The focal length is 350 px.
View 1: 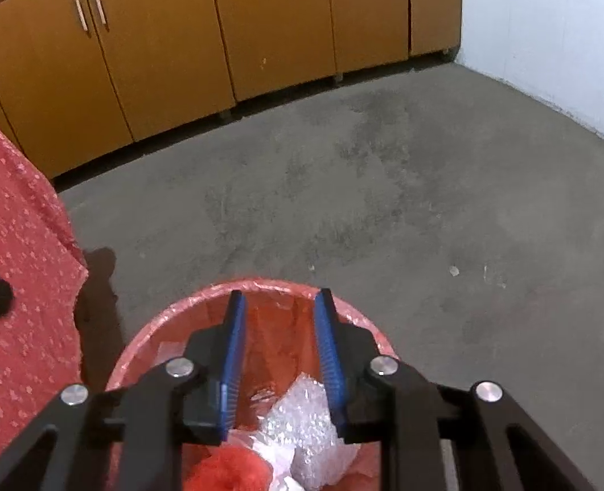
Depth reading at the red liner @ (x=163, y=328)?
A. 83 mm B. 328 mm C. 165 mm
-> B. 328 mm
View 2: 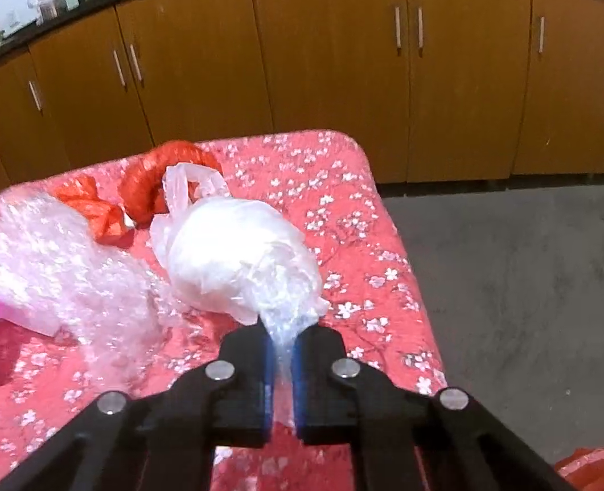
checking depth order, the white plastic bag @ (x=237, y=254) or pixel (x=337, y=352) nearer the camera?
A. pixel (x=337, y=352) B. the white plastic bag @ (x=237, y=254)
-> A. pixel (x=337, y=352)
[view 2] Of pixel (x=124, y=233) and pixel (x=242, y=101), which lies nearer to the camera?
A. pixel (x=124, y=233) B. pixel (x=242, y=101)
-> A. pixel (x=124, y=233)
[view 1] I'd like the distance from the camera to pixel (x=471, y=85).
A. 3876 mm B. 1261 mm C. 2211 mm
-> B. 1261 mm
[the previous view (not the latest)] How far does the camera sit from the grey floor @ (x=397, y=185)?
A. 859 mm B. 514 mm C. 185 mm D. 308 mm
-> A. 859 mm
